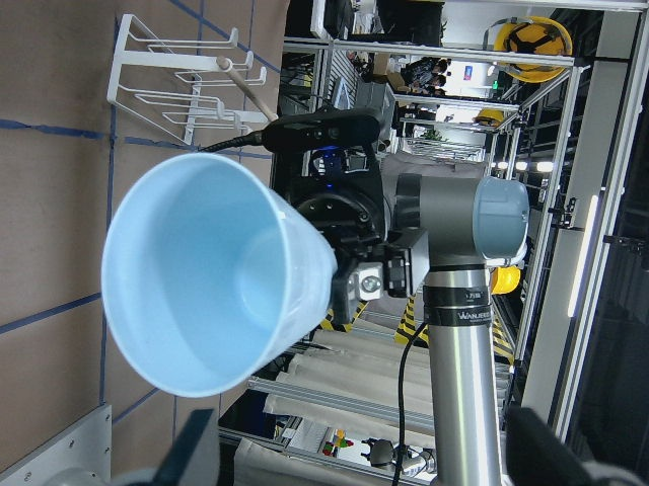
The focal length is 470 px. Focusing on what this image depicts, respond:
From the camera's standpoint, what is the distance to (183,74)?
0.852 metres

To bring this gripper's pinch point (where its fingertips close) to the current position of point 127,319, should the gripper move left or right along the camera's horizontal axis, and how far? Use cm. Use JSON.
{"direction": "left", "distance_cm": 8.2}

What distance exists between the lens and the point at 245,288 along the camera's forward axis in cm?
21.8

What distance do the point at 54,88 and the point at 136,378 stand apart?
519 millimetres

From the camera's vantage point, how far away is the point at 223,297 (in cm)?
21.1

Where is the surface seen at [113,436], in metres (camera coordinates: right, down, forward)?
(-0.374, 0.338, 0.812)

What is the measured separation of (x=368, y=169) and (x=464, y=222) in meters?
0.128

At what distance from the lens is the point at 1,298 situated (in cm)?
55.0

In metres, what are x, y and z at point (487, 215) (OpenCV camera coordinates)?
(0.137, -0.024, 0.404)

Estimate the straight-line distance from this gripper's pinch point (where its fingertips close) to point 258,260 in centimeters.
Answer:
8.8

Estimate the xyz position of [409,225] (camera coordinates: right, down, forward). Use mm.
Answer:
(72, -15, 419)

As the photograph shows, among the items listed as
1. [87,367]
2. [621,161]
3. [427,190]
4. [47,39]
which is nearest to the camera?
[427,190]

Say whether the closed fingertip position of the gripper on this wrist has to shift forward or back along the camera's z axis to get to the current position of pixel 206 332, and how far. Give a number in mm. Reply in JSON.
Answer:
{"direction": "forward", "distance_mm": 31}

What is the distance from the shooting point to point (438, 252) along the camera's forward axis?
17.11 inches

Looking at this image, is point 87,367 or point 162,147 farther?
point 162,147

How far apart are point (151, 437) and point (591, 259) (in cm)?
116.0

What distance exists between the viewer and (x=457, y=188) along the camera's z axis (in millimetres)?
414

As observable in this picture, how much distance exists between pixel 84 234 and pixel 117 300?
1.899ft

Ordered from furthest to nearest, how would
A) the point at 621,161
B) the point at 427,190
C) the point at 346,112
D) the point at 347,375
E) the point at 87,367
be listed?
the point at 347,375 → the point at 621,161 → the point at 87,367 → the point at 427,190 → the point at 346,112

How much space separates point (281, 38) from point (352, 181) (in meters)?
1.105

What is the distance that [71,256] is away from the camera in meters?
0.652

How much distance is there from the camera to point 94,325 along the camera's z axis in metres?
0.722

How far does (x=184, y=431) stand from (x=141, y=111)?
725mm

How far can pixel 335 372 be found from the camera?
8.096ft

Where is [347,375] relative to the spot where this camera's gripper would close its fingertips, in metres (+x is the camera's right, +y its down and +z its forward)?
(0.085, 0.632, 2.277)

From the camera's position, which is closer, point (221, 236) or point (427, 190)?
point (221, 236)
